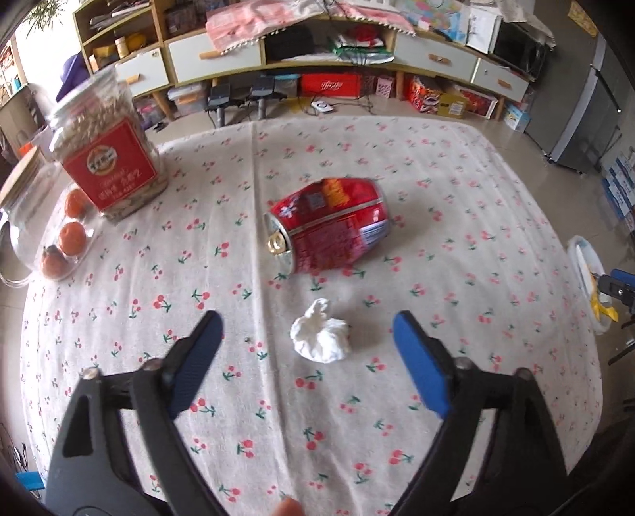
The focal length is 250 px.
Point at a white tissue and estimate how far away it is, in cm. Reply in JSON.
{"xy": [320, 337], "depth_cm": 14.6}
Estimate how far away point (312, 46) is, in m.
0.77
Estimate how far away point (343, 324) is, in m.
0.15
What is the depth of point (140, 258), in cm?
18.6
